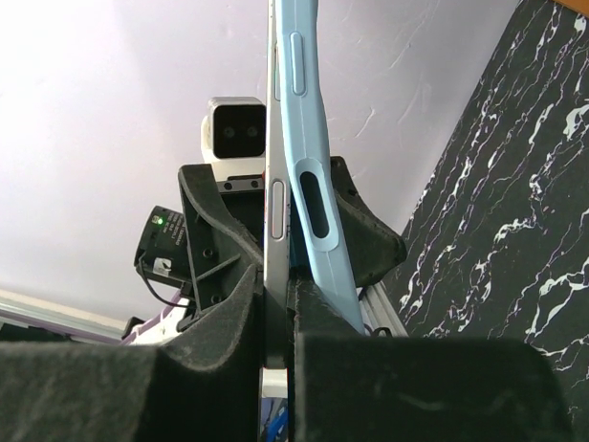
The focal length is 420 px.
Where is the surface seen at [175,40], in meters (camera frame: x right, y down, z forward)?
(-0.189, -0.287, 0.663)

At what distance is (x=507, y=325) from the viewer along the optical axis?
0.45 metres

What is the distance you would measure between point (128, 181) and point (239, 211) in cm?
51.9

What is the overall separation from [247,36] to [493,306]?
21.15 inches

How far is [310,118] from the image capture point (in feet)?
0.39

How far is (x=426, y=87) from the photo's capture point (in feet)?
2.34

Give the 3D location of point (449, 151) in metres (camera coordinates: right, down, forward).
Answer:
(0.267, -0.119, 0.707)

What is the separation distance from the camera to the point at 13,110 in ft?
2.24

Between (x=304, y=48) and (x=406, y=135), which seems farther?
(x=406, y=135)

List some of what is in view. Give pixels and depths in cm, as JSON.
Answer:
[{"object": "phone case", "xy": [308, 144], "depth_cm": 11.8}]

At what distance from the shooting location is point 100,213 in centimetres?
75.4

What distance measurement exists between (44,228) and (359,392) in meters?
0.86

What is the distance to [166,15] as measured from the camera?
649 mm

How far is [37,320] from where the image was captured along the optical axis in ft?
2.59

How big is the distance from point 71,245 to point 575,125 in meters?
0.81

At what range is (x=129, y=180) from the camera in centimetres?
73.6

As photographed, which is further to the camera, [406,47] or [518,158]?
[406,47]

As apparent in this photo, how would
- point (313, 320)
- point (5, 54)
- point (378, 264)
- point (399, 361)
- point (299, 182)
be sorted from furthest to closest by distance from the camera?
point (5, 54), point (378, 264), point (299, 182), point (313, 320), point (399, 361)
